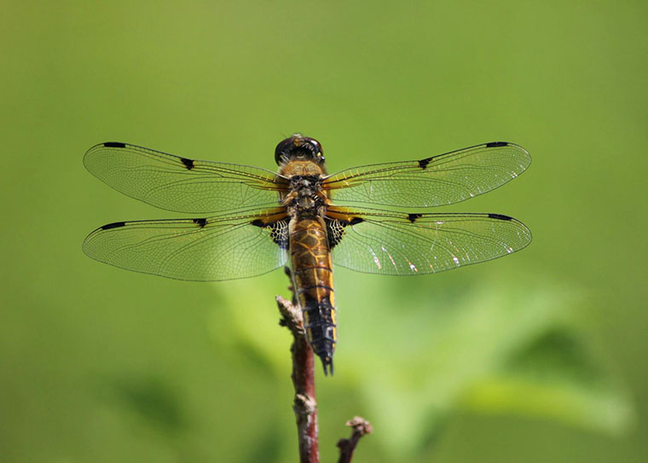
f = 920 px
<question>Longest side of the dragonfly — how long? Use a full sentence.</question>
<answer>The maximum extent of the dragonfly is roughly 72 millimetres.</answer>
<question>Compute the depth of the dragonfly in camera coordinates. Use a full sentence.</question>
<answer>The dragonfly lies at roughly 145 millimetres from the camera.</answer>
